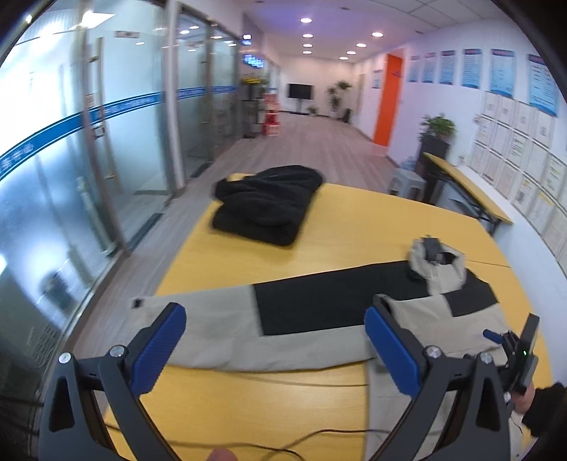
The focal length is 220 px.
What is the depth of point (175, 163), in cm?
209.6
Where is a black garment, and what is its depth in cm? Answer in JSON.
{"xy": [264, 207], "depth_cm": 57.4}
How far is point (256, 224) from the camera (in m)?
0.583
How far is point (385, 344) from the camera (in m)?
0.089
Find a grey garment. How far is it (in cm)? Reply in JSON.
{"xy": [443, 277], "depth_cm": 49.7}
